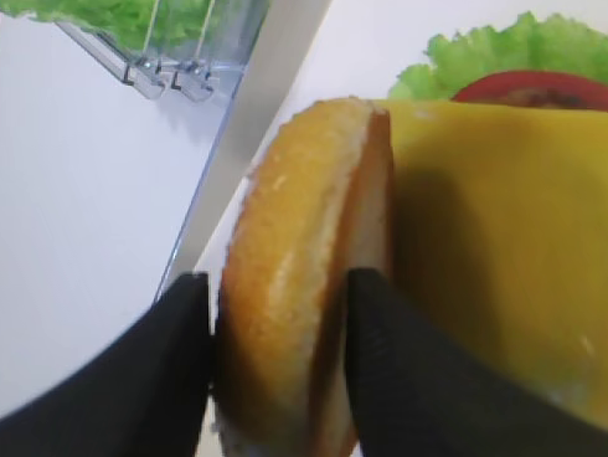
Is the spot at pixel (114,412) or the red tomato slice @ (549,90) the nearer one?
spot at pixel (114,412)

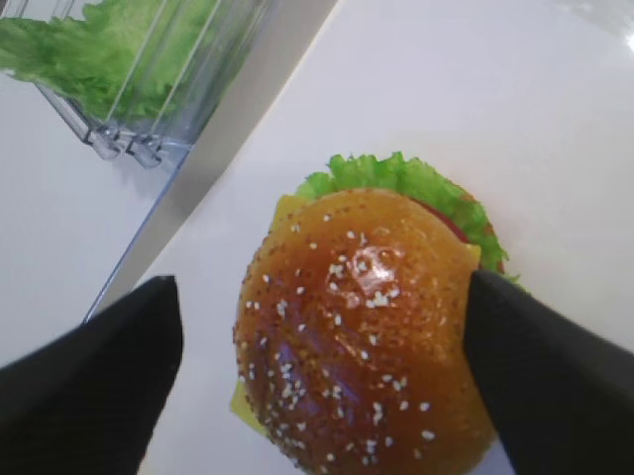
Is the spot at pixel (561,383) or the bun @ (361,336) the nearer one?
spot at pixel (561,383)

